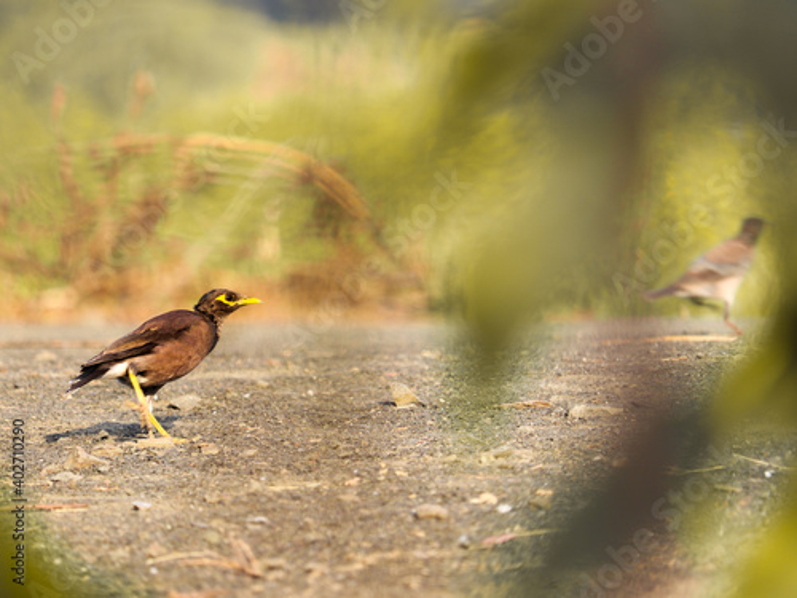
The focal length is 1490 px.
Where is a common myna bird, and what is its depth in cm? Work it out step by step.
Pixel: (163, 350)
Edges: (67, 393), (251, 297)
Apparent span = √((251 - 67)² + (393 - 297)²) = 208 px
Physical span ≈ 22.5 cm
Distance from the camera = focal length · physical span / apparent span = 1490 · 22.5 / 208 = 161.2 cm
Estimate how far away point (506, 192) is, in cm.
89.8
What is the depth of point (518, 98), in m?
0.89
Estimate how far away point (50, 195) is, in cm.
120.4
